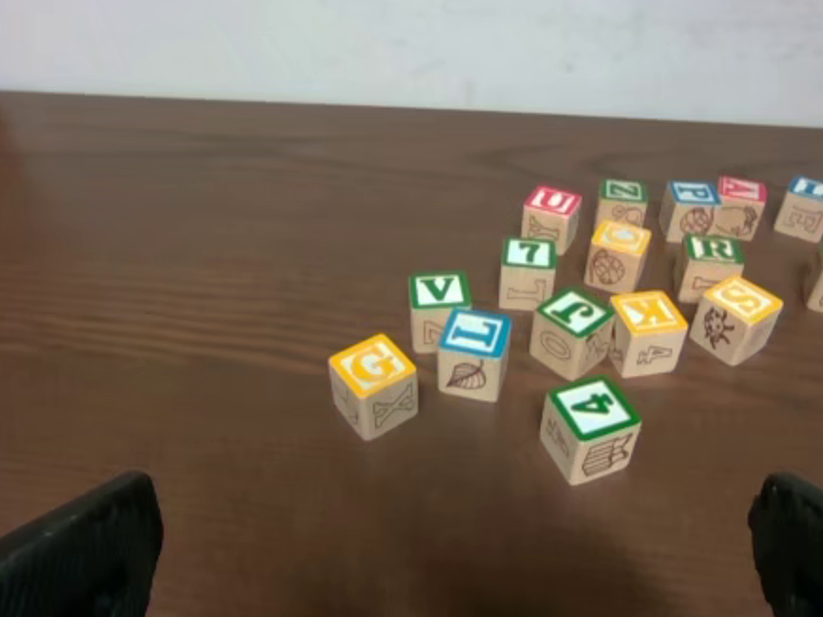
in the photo, which way should the gripper shift sideways to get out of the way of the block at (590,424)? -> Left
With respect to the block at (590,424), what is the relative position of the blue-lettered cube at (473,348) along the camera's left/right, up/down and forward/back axes? (Unit: cm) -> Left by 4.6cm, up by 2.8cm, forward by 3.4cm
